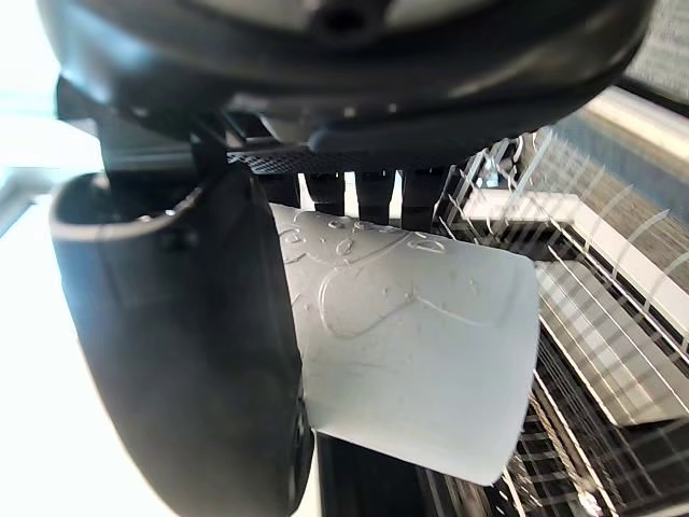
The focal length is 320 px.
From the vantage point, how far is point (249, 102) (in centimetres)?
4.6

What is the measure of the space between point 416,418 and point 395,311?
0.081 ft

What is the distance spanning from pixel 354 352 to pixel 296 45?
0.202 feet

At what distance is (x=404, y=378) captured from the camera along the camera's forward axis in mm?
75

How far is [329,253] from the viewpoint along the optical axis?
92mm

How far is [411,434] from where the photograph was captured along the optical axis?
0.07 meters

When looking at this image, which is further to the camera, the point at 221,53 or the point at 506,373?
the point at 506,373

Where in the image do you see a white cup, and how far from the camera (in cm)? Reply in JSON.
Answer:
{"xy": [419, 344], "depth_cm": 7.7}

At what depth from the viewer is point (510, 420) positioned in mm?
71

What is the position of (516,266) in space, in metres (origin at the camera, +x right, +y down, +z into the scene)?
(0.043, 0.000, 0.084)

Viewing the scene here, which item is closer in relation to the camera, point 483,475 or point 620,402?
point 483,475

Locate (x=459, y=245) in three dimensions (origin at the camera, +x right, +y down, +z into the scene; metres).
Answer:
(0.031, -0.006, 0.091)

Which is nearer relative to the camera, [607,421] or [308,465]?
[308,465]

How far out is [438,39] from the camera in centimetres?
4.0

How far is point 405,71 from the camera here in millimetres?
43

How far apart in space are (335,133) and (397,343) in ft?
0.16

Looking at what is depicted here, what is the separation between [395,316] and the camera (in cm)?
8.1

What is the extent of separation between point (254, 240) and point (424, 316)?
0.153 feet
